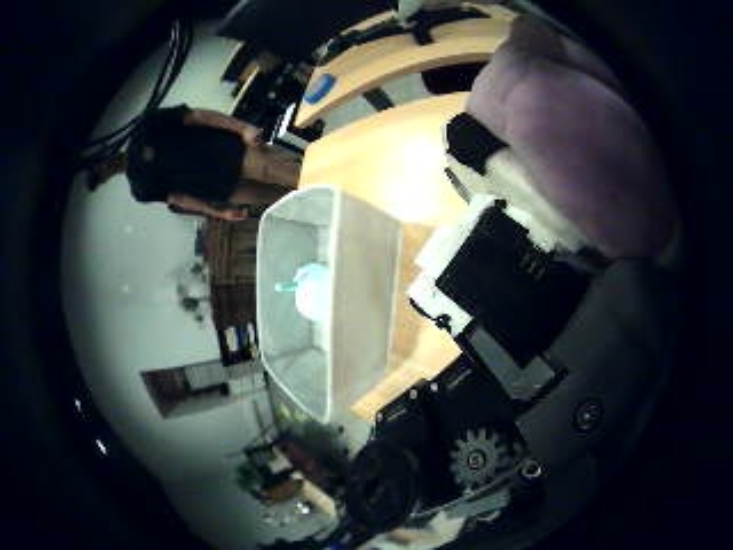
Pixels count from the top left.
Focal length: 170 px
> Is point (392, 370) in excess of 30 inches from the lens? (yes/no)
no
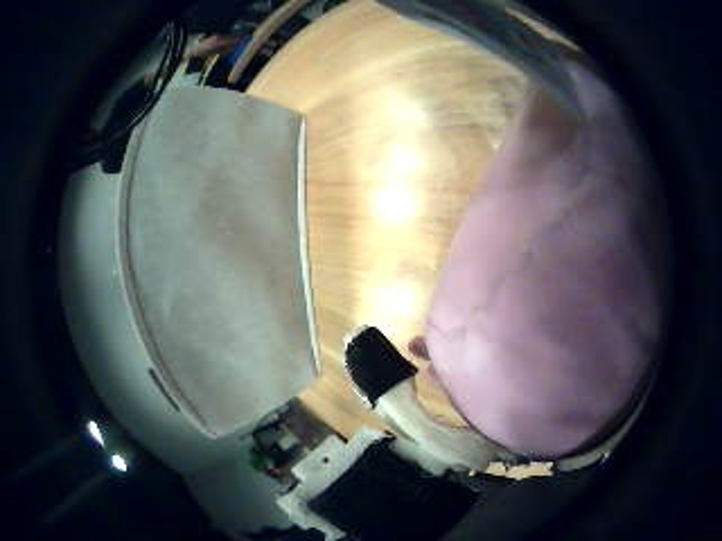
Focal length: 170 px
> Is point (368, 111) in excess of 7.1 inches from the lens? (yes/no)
no
